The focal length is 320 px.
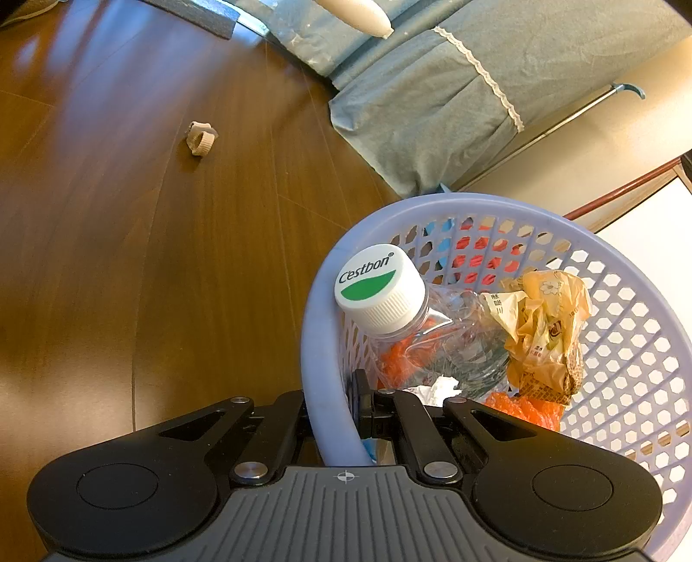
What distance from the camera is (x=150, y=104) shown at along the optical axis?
0.276m

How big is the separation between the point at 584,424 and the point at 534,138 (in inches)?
31.21

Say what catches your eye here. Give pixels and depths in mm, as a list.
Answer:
- crumpled tan wrapper (545, 328): 139 mm
- white Cestbon cap (381, 289): 111 mm

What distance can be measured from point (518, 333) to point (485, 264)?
0.083 metres

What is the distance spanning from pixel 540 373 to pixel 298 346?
20.6 centimetres

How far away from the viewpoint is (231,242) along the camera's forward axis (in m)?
0.287

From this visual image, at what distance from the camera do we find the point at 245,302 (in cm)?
26.7

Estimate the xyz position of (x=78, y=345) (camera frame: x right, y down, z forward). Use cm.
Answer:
(-15.9, 2.4, 14.7)

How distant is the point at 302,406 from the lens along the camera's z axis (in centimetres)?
9.6

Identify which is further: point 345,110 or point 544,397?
point 345,110

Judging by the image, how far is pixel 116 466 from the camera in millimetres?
48

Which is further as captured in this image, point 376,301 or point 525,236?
point 525,236

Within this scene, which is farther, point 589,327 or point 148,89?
point 148,89

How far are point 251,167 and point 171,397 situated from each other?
11.61 inches

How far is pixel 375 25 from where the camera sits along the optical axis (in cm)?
12.8

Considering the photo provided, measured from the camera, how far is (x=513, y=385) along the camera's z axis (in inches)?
5.95

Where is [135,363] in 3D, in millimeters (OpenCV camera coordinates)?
(-131, 37, 173)

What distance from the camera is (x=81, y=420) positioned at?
130 millimetres
